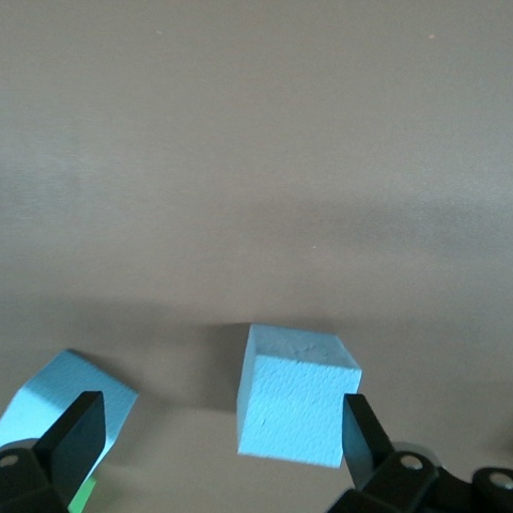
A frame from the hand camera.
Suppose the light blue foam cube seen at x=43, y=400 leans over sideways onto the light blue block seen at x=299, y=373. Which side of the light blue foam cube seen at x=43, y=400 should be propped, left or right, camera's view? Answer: Right
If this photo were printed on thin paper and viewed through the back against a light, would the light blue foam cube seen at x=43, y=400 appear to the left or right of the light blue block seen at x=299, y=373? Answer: Right
